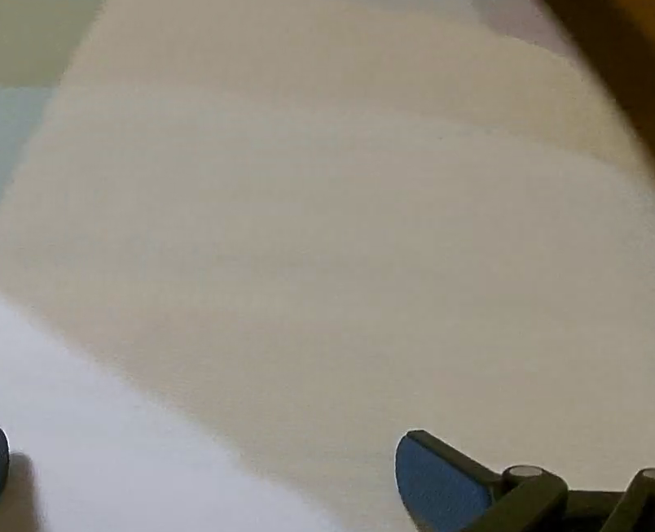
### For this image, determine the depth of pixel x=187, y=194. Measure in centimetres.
It's roughly 21.8 centimetres from the lens.

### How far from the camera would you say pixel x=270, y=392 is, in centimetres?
17.2 centimetres from the camera.

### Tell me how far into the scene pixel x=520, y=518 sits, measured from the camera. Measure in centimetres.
About 7.9 centimetres.

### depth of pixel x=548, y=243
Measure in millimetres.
Close to 242 millimetres.

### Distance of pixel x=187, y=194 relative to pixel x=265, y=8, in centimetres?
My estimate is 16.8 centimetres.

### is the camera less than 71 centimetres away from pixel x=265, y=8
yep

